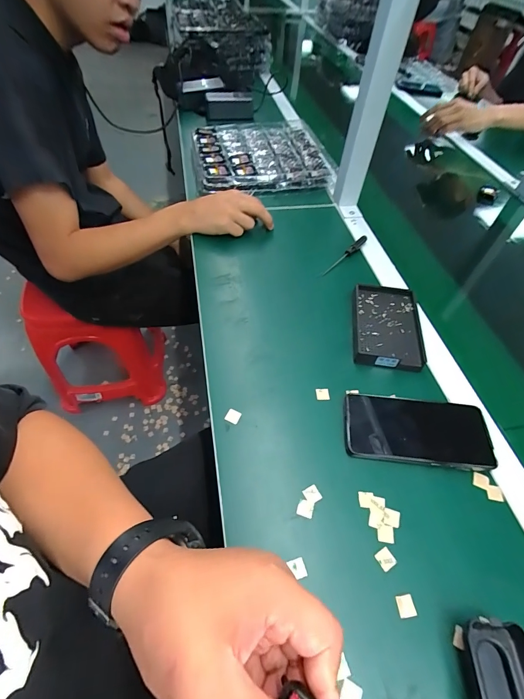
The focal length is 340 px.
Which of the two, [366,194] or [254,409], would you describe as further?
[366,194]

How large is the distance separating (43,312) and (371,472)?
33.66 inches

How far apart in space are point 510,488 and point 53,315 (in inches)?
37.95

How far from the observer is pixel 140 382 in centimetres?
110.3

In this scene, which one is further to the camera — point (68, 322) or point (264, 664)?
point (68, 322)

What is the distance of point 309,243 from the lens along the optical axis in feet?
2.02

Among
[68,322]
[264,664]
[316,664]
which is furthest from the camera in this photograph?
[68,322]

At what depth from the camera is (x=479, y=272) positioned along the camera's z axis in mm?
932

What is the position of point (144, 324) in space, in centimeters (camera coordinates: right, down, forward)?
(-31.3, -6.6, 89.8)

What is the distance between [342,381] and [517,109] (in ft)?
3.17

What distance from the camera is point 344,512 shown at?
34.6 centimetres

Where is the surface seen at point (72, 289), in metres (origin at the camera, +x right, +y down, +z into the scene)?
(-0.418, -0.133, 0.748)

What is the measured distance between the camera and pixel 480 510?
0.35 m

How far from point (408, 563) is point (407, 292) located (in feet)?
1.18

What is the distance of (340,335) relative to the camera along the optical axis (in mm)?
478

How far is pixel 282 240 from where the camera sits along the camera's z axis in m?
0.62

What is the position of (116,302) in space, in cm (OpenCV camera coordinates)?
(-34.3, -11.0, 79.4)

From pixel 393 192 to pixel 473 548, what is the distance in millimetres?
1072

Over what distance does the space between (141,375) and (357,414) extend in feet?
2.74

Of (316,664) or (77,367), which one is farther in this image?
(77,367)

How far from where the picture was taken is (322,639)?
17.5 cm

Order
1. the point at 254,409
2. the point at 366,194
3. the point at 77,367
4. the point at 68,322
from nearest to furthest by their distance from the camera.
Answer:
1. the point at 254,409
2. the point at 68,322
3. the point at 366,194
4. the point at 77,367

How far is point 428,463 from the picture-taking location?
1.218 feet
